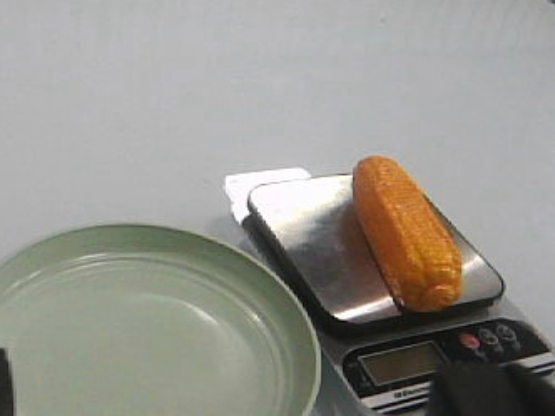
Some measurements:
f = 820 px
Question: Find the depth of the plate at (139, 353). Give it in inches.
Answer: around 18.2 inches

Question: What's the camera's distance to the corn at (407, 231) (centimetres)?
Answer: around 49.5 centimetres

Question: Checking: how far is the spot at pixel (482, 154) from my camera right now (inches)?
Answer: around 29.4 inches

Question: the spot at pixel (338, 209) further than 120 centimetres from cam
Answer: no

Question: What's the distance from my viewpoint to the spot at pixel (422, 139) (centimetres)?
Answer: around 74.8 centimetres

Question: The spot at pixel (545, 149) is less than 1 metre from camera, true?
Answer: yes

